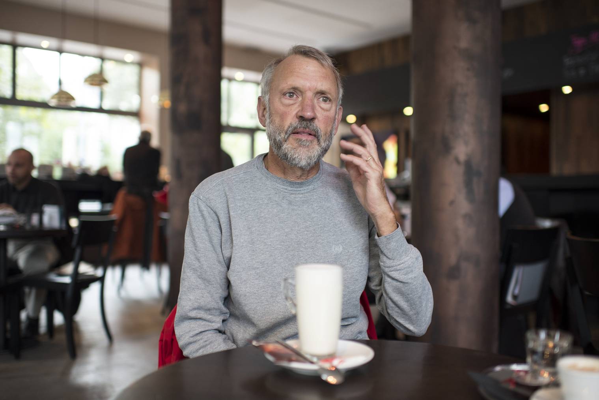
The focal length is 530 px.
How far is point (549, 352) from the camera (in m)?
0.693
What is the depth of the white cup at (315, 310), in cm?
72.4
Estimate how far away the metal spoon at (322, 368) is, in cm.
67.2
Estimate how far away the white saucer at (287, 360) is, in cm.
72.9
